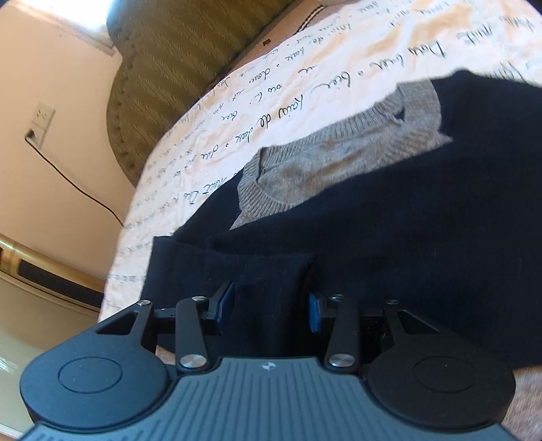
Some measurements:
### please estimate depth for the spot at pixel (267, 42)
A rough figure will do. Reply in plain English.
The distance from the camera to the spot at pixel (267, 42) comes out to 665 millimeters.

### So how far is the spot at pixel (372, 198) from the spot at pixel (244, 181)? A rough figure will do. Reply in plain English.
The spot at pixel (372, 198) and the spot at pixel (244, 181) sit about 149 millimeters from each other.

### What's the distance from my viewpoint to the spot at pixel (439, 134)? A rough figure will do. Reply in plain English.
From where the picture was taken, the spot at pixel (439, 134) is about 128 millimeters away.

### Give me the depth of the spot at pixel (372, 198). A rough figure will do. Reply in plain English.
The spot at pixel (372, 198) is at a depth of 142 millimeters.

### What's the camera depth reading for the spot at pixel (198, 254)? A rough figure will do. Reply in plain English.
Seen from the camera, the spot at pixel (198, 254) lies at a depth of 217 millimeters.

### Give me the range from the camera to the spot at pixel (120, 240). A rough figure will do. Reply in plain English.
The estimated depth of the spot at pixel (120, 240) from the camera is 584 millimeters.

### Camera-to-spot at pixel (312, 72) range? A rough figure will do. Reply in plain English.
From where the picture was taken, the spot at pixel (312, 72) is about 261 millimeters away.

### If you measured straight from the spot at pixel (120, 240) to the spot at pixel (198, 254) with a ruler, what would you get? A rough figure will do. Reply in plain English.
The actual distance between the spot at pixel (120, 240) and the spot at pixel (198, 254) is close to 491 millimeters.

